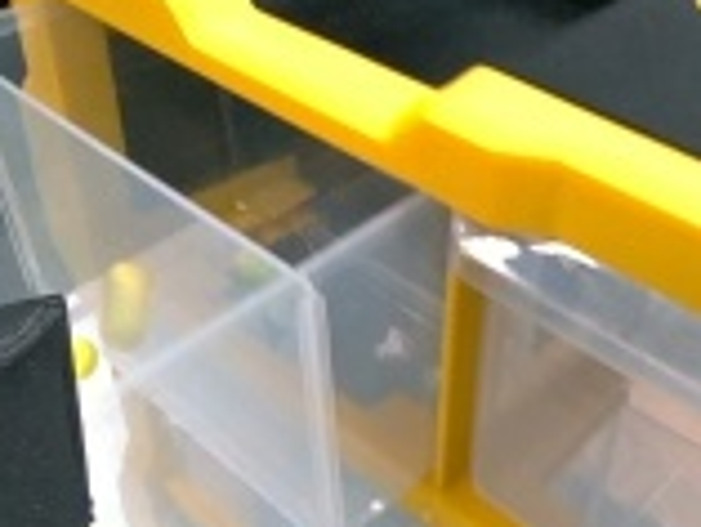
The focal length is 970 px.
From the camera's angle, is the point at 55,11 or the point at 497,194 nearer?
the point at 497,194

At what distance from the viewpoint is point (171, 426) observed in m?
0.145

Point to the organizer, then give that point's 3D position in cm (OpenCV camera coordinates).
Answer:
(654, 185), at (4.3, -1.1, 13.3)

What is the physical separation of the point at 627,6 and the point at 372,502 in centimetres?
11.3

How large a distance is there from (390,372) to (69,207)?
0.270ft

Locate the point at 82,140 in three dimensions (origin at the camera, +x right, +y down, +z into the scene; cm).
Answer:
(-5.1, -2.4, 19.4)

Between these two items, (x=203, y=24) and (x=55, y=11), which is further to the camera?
(x=55, y=11)

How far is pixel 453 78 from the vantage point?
0.173 metres

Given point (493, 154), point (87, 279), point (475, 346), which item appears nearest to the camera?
point (493, 154)

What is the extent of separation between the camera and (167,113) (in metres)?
0.267

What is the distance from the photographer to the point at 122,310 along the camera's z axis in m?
0.226

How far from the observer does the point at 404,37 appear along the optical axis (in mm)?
187

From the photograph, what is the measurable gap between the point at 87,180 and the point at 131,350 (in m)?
0.050

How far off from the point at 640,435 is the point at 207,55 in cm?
10.7

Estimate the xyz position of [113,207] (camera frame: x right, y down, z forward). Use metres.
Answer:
(-0.046, -0.011, 0.198)

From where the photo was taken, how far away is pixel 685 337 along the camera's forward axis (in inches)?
5.48

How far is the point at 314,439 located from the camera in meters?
0.176

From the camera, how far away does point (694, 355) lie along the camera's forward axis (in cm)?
13.7
